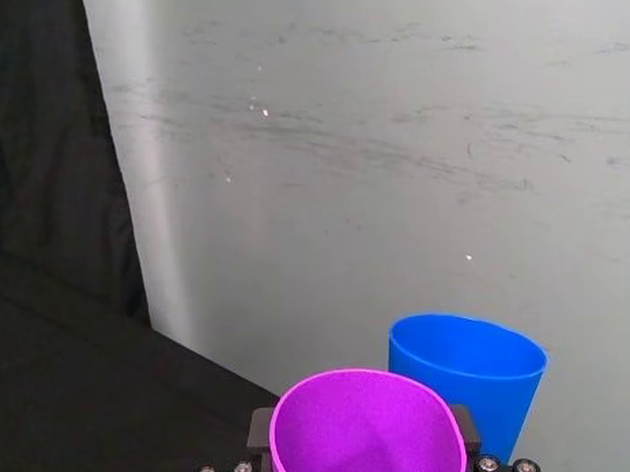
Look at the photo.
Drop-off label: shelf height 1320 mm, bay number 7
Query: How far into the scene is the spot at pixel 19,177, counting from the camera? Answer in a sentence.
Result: Looking through the camera, the spot at pixel 19,177 is about 0.819 meters away.
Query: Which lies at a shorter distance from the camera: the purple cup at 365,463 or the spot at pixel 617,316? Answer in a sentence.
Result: When the purple cup at 365,463 and the spot at pixel 617,316 are compared by distance to the camera, the closer is the purple cup at 365,463.
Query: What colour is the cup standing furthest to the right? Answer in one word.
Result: Blue
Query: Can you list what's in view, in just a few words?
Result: Two cups, gripper parts, scuffed grey panel, black fabric
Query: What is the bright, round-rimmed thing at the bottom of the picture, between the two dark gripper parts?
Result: It is a purple cup.
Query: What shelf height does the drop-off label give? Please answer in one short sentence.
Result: The label gives a shelf height of 1320 mm.
